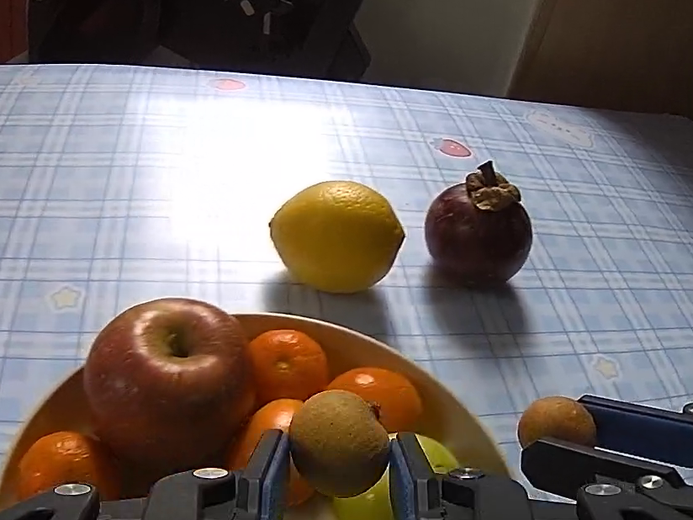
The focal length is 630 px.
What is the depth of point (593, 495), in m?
0.094
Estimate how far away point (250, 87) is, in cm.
46.8
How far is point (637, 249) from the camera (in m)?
0.406
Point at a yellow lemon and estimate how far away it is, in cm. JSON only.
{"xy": [336, 233], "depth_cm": 29.0}
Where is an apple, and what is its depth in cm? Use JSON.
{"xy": [168, 378], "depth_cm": 19.8}
